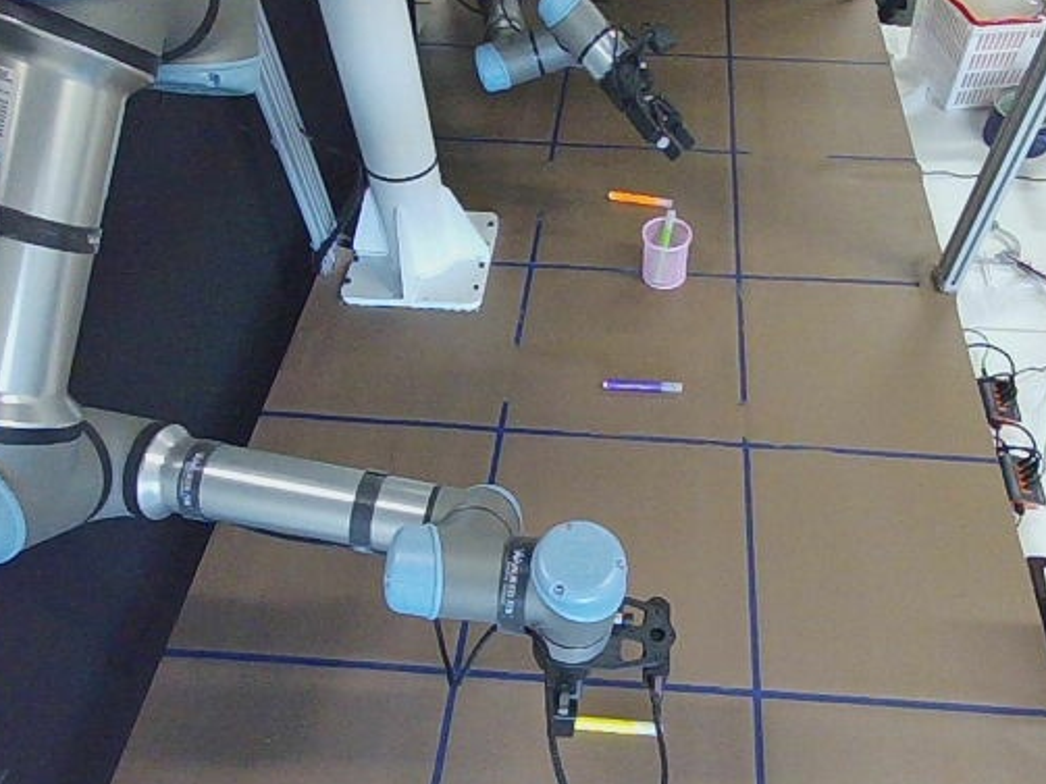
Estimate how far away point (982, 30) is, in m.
1.785
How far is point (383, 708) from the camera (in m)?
0.997
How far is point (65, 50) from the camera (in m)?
0.523
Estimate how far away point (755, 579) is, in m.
1.099
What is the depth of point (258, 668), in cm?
102.8
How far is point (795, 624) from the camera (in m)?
1.059
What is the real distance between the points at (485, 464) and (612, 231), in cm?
60.0
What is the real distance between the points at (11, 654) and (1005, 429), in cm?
150.6
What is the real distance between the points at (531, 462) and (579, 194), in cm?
68.4
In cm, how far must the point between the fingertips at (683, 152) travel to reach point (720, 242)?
28.2
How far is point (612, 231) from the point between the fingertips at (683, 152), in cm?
30.0
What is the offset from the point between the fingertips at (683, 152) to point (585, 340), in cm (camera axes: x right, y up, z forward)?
-16.3, -29.3, 10.0
